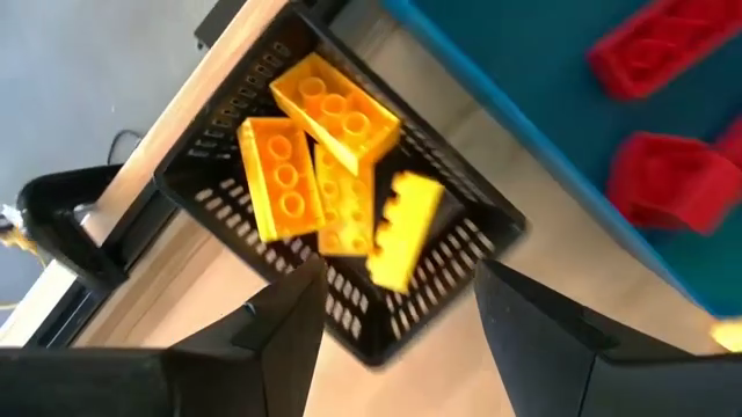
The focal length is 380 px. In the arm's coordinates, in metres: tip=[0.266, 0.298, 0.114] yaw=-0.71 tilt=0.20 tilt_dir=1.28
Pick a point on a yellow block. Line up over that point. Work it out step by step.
Yellow block: at (410, 207)
Where the gripper would land: (407, 217)
Error right in the image ≈ 0.002 m
Error up in the image ≈ 0.006 m
Image right, in the arm's axes = (cos(yaw), sin(yaw)) = (cos(-0.71), sin(-0.71)) = (0.758, -0.652)
Image up, in the arm's axes = (-sin(yaw), cos(yaw)) = (0.652, 0.758)
Move = error right · image right + error up · image up = 0.002 · (0.758, -0.652) + 0.006 · (0.652, 0.758) = (0.005, 0.003) m
Goal = tip + move = (0.266, 0.298) + (0.005, 0.003) = (0.271, 0.301) m
Distance to move = √(0.005² + 0.003²) = 0.006 m
Lined up already (within 0.02 m)? 0.006 < 0.02, so yes
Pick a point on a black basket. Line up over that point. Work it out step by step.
Black basket: at (377, 317)
Where the gripper would land: (407, 217)
Error right in the image ≈ -0.017 m
Error up in the image ≈ -0.063 m
Image right, in the arm's axes = (cos(yaw), sin(yaw)) = (cos(-0.71), sin(-0.71)) = (0.758, -0.652)
Image up, in the arm's axes = (-sin(yaw), cos(yaw)) = (0.652, 0.758)
Move = error right · image right + error up · image up = -0.017 · (0.758, -0.652) + (-0.063) · (0.652, 0.758) = (-0.054, -0.037) m
Goal = tip + move = (0.266, 0.298) + (-0.054, -0.037) = (0.212, 0.261) m
Distance to move = √((-0.054)² + (-0.037)²) = 0.065 m
Lined up already (within 0.02 m)? 0.065 ≥ 0.02, so no
